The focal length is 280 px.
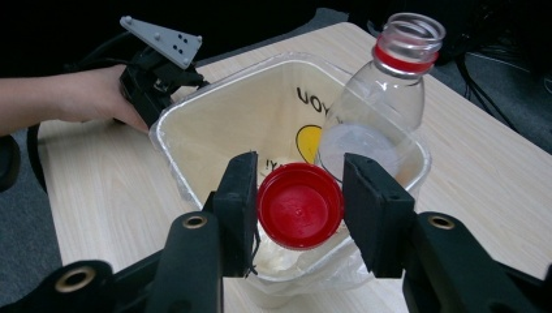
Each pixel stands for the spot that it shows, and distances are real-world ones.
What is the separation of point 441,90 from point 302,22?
1272mm

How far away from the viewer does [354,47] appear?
54.5 centimetres

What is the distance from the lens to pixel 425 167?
0.639ft

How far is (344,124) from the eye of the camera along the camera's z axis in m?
0.18

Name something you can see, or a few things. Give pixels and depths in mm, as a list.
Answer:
- bottle (384, 103): 158 mm
- red cap (300, 206): 100 mm
- bin (195, 123): 241 mm

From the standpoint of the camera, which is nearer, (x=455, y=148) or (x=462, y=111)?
(x=455, y=148)

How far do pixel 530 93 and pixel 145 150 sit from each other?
72.71 inches

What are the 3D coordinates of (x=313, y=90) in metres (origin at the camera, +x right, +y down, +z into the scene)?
(0.037, -0.064, 0.278)

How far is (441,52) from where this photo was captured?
1511 mm

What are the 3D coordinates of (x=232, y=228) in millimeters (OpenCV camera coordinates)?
(-11, 19, 74)

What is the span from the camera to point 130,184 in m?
0.34

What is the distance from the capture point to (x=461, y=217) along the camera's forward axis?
33.6 cm

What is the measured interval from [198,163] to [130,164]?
0.14 meters

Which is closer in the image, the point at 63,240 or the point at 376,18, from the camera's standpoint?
the point at 63,240

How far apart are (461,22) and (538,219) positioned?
141.0 centimetres

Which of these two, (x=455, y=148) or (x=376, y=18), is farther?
(x=376, y=18)

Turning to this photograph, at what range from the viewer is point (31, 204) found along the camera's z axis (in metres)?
1.01

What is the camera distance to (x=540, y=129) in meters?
1.28
